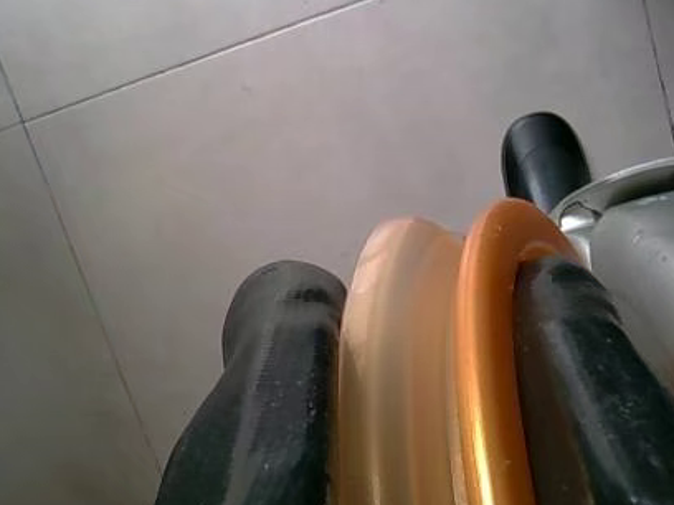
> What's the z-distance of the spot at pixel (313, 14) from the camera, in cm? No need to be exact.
approximately 63 centimetres
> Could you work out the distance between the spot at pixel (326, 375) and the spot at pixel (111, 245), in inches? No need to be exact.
approximately 26 inches
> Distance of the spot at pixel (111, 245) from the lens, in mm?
approximately 707 millimetres
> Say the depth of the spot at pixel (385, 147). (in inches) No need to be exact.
approximately 25 inches
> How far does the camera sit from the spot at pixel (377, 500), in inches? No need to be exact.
approximately 3 inches
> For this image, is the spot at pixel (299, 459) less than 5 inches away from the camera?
yes
